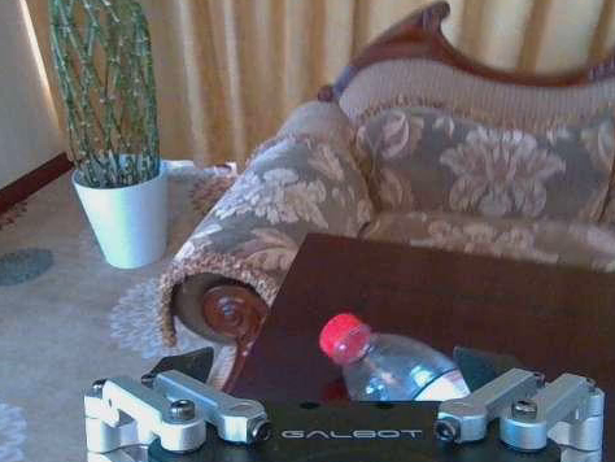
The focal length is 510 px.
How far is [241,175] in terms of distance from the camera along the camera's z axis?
1188 mm

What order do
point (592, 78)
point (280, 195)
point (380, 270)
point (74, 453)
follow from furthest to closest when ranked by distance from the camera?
point (592, 78), point (74, 453), point (280, 195), point (380, 270)

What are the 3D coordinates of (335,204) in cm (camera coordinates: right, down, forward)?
(6.3, -6.0, 115.9)

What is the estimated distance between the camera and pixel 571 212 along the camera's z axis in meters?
1.317

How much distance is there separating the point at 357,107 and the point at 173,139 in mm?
1231

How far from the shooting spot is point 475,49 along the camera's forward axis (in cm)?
195.8

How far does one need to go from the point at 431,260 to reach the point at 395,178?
89.5cm

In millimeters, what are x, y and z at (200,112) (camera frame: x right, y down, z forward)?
(-479, -531, 2299)

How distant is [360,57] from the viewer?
1.542 metres

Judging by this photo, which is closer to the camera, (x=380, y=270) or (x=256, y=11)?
(x=380, y=270)

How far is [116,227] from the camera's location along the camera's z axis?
1.780 meters

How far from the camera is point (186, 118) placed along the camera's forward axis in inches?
92.47

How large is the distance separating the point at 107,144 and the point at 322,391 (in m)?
1.637

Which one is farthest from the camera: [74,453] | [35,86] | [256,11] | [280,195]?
[35,86]

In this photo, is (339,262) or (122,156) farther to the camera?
(122,156)

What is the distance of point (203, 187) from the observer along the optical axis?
2433mm

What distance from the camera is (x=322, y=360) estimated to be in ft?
1.252

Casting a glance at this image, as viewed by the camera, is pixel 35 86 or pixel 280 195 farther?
pixel 35 86

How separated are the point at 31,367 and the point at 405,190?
115.9 cm

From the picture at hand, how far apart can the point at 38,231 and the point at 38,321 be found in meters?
0.607

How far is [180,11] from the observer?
2102 millimetres

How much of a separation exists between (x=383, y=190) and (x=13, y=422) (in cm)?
112.2

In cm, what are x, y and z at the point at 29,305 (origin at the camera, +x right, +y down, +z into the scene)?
(-92.1, 24.7, 168.3)
